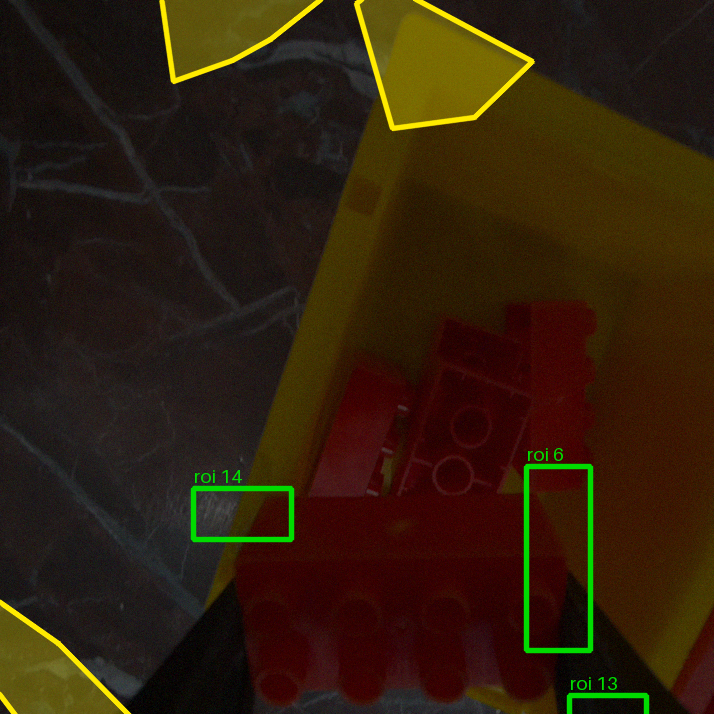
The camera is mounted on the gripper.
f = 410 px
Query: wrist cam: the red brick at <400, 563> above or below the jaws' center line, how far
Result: up 0.025 m
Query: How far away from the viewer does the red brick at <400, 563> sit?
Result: 0.072 m
